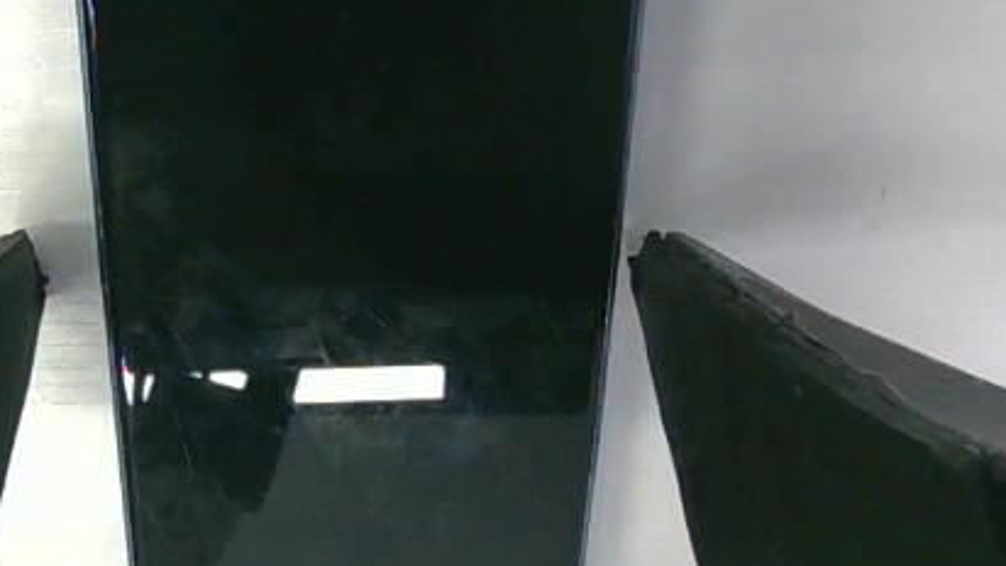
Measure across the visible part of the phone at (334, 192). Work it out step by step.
Real span ≈ 7.1 cm
Edge pixels: (96, 192), (623, 192)
Apparent span = 623 - 96 = 527 px
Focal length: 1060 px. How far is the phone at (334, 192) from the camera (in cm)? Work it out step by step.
Distance from the camera = focal length * real span / apparent span = 1060 * 7.1 / 527 = 14.3 cm
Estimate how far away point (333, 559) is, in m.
0.163
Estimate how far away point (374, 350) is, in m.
0.150
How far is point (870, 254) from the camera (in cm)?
15.7
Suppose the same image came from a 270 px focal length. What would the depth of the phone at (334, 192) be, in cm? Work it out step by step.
Distance from the camera = focal length * real span / apparent span = 270 * 7.1 / 527 = 3.6 cm
